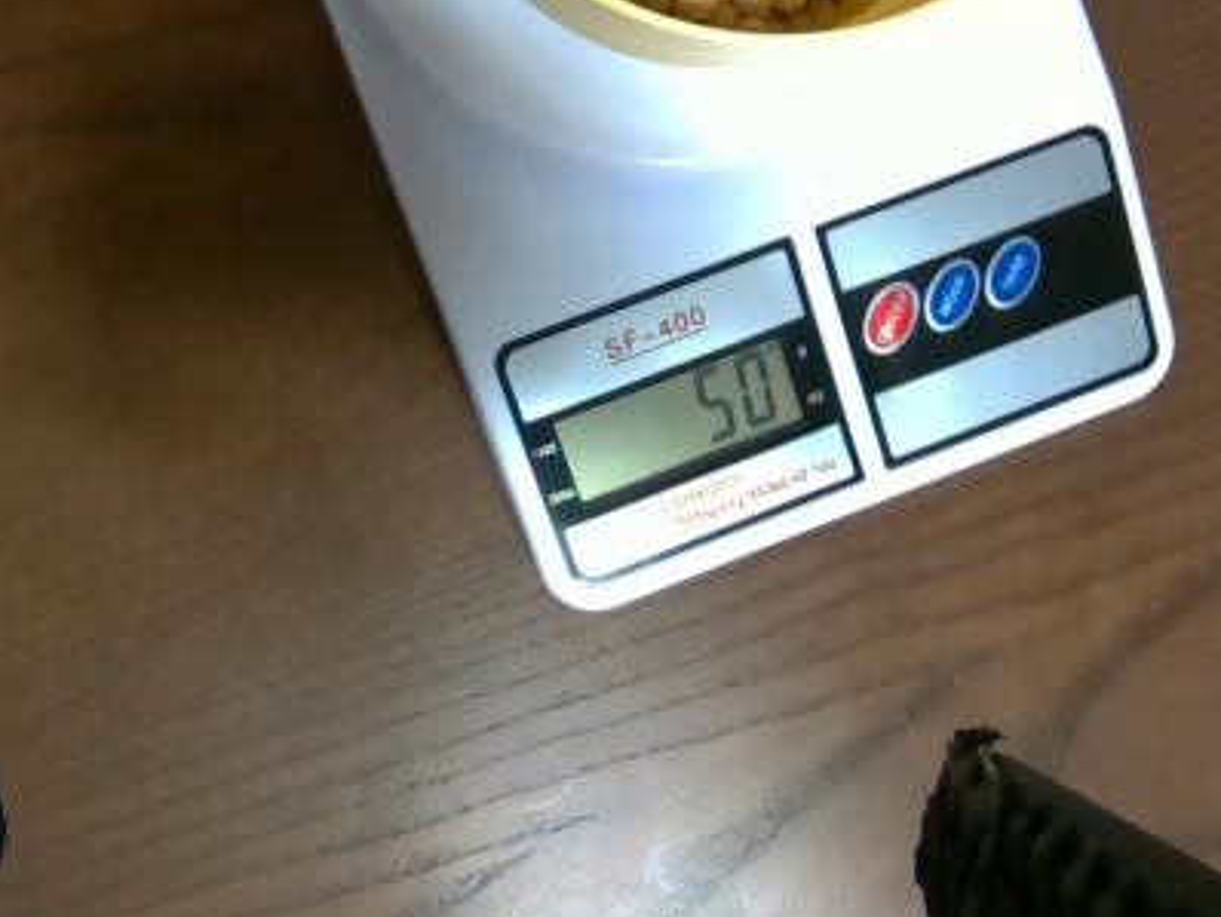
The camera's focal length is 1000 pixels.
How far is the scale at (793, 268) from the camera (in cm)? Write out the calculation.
Physical size ≈ 15.1 cm
Opposite edges: (426, 266), (1087, 20)
Size in the image = √((1087 − 426)² + (266 − 20)²) = 705 px
Distance from the camera = focal length × physical size / size in the image = 1000 × 15.1 / 705 = 21.4 cm
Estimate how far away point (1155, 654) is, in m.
0.239
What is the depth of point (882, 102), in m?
0.208
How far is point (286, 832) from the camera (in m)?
0.229
